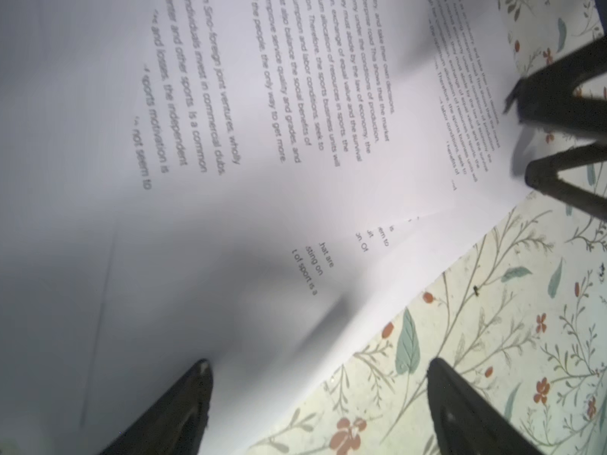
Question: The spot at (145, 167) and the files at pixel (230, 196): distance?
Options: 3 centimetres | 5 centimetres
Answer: 3 centimetres

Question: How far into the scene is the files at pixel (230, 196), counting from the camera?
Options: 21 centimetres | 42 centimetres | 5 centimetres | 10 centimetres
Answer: 10 centimetres

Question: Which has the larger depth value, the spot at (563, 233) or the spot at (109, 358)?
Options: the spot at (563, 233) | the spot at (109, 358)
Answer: the spot at (563, 233)

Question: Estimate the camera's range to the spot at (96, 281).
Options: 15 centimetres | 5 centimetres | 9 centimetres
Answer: 9 centimetres

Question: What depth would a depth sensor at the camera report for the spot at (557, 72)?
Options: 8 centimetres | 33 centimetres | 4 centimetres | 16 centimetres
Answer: 8 centimetres

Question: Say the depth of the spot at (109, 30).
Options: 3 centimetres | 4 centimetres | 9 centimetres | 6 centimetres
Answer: 9 centimetres

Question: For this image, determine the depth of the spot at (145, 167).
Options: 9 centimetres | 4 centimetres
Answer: 9 centimetres

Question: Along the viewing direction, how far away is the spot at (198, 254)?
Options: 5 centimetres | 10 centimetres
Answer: 10 centimetres

